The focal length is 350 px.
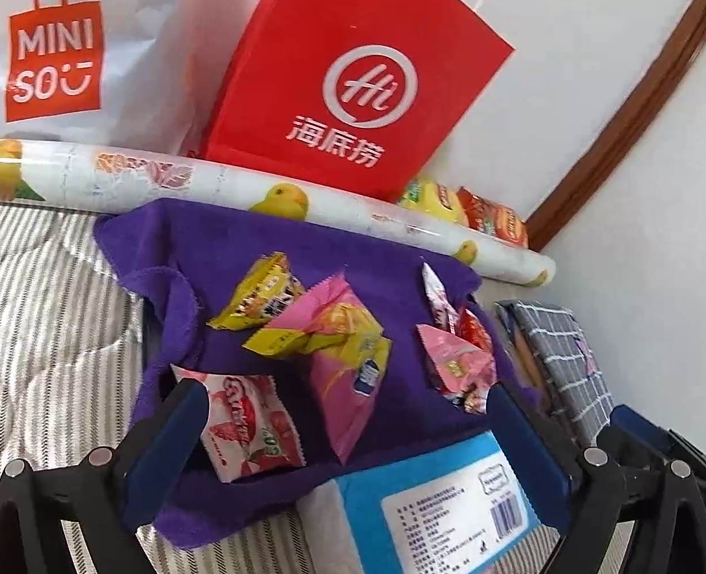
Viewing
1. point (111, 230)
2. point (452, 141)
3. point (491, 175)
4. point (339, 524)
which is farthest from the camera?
point (491, 175)

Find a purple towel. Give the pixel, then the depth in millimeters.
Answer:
(399, 417), 261 millimeters

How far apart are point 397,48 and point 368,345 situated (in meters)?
0.244

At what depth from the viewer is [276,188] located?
0.276 m

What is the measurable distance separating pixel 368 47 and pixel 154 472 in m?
0.307

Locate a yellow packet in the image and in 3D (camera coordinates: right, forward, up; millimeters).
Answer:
(261, 295), at (-58, 219, -5)

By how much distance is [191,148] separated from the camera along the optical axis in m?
0.309

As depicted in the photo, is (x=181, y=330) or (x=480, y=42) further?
(x=480, y=42)

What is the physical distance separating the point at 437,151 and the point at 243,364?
1.476 ft

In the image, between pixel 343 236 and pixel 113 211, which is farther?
pixel 343 236

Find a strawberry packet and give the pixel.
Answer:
(248, 421)

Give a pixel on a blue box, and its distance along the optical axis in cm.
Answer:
(445, 521), 15.7 cm

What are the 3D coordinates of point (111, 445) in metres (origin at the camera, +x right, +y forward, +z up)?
(-0.133, 0.145, -0.088)

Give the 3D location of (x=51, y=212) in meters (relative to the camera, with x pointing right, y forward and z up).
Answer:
(-0.243, 0.200, 0.060)

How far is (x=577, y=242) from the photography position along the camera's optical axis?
66.7cm

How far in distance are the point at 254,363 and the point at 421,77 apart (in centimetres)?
28.1

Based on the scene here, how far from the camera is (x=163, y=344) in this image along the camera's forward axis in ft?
0.575

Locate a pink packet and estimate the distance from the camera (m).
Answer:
(340, 389), 0.193 m

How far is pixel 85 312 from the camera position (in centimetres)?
18.2

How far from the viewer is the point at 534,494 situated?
0.069 m

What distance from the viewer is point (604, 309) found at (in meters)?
0.606

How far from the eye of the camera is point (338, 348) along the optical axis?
0.654ft

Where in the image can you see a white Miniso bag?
(68,19)
